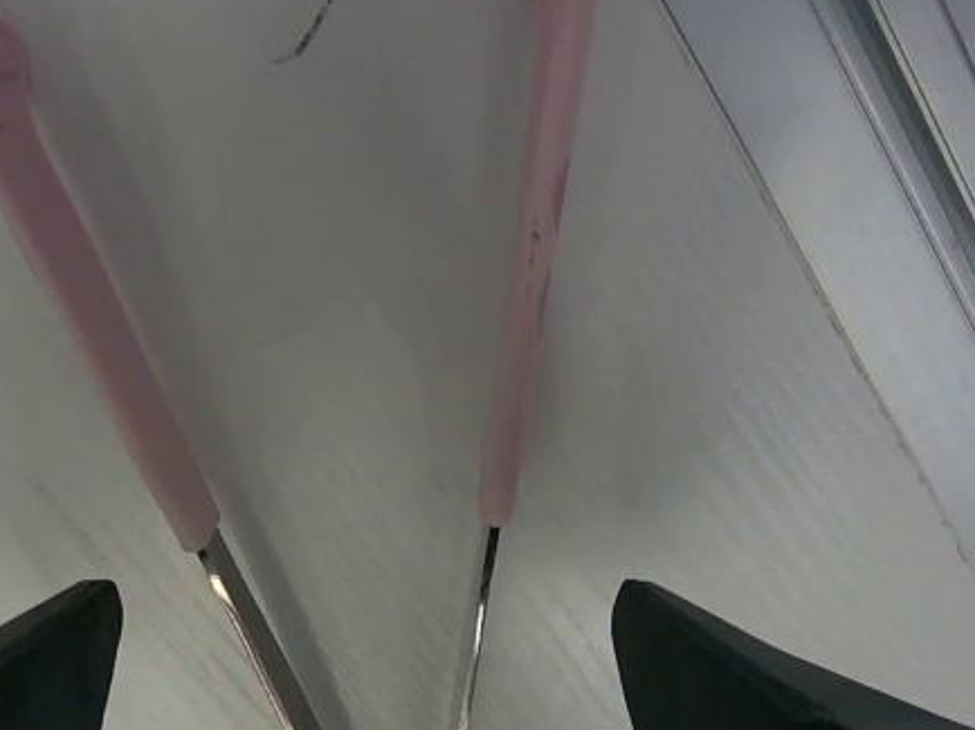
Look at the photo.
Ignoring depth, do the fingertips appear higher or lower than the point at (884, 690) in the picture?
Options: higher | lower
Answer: higher
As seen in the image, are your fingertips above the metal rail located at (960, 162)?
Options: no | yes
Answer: no
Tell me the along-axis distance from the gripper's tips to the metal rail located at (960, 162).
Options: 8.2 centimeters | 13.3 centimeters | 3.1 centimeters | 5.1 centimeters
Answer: 5.1 centimeters
